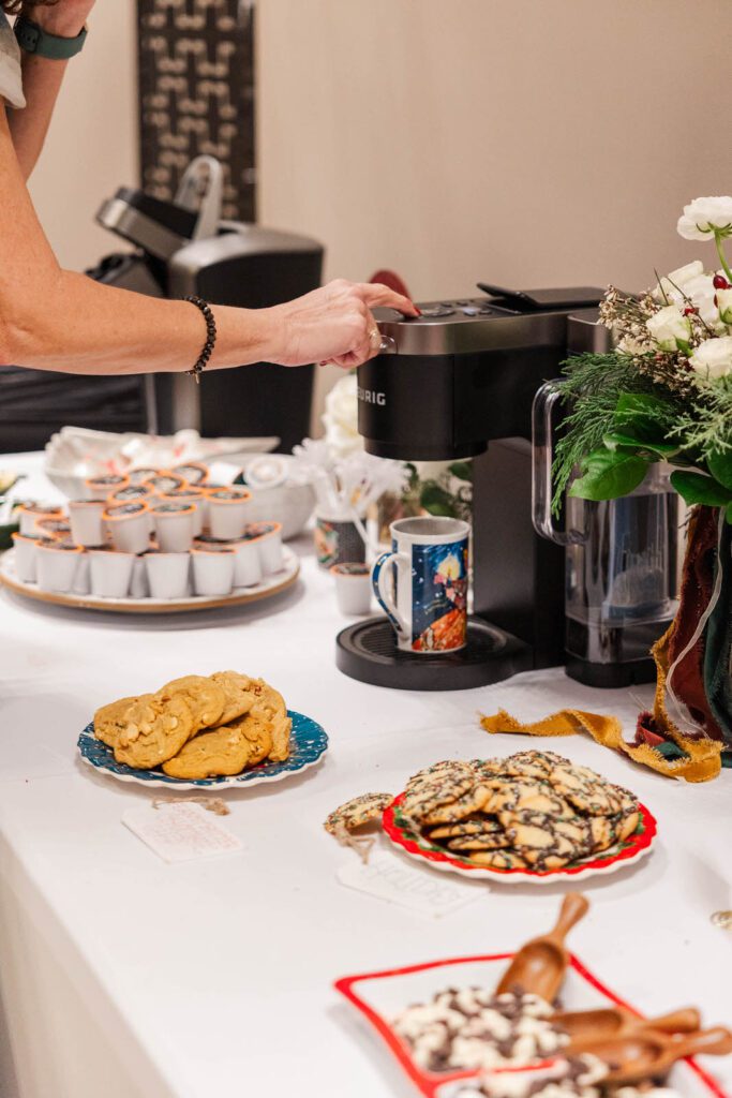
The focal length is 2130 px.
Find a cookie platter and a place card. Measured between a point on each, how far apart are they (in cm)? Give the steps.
Cookie platter: at (518, 819), depth ~ 148.1 cm
Place card: at (408, 885), depth ~ 148.2 cm
Offset in the image plane ~ 8.9 cm
Depth offset = 148.2 - 148.1 = 0.1 cm
Straight-line distance = sqrt(offset in the image plane**2 + depth offset**2) = sqrt(8.9**2 + 0.1**2) = 8.9 cm
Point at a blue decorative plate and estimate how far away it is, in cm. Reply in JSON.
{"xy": [267, 771], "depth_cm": 163.6}
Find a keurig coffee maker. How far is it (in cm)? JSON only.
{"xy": [489, 426], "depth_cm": 188.9}
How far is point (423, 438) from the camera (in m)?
1.87
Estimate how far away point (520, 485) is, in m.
1.93
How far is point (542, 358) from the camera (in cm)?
189.2
